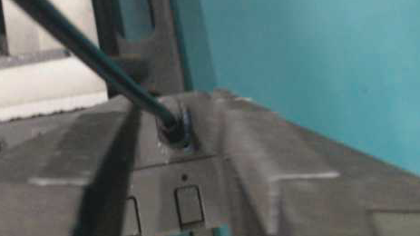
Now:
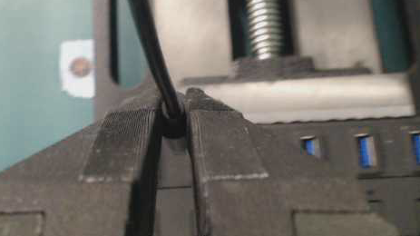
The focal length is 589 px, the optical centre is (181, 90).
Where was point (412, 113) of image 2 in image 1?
[107, 100]
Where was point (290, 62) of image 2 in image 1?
out of view
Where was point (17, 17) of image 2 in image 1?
out of view
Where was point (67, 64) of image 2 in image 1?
out of view
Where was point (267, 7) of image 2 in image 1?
out of view
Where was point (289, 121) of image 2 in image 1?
out of view
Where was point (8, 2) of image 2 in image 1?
out of view
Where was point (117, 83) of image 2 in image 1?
out of view
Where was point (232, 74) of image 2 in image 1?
out of view
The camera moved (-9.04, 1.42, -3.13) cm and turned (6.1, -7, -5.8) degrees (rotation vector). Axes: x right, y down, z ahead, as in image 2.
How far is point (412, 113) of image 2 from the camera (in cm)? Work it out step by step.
Match in image 1: (107, 100)
Lens distortion: small
Corrected for the turn = (107, 100) rotated by (-6.1, 7, 5.8) degrees = (175, 159)
Parallax in x = 175 - 412 = -237 px
Pixels from centre = 175 - 181 = -6 px
Depth = (focal length × move right - pixels from centre × move ahead) / parallax = (589 × (-9.04) - (-6) × (-3.13)) / (-237) = (-5324.56 - 18.78) / (-237) = -5343.34 / (-237) = 22.5 cm
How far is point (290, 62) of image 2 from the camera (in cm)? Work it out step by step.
Match in image 1: out of view, so can't triangulate
Depth ≈ 24.0 cm
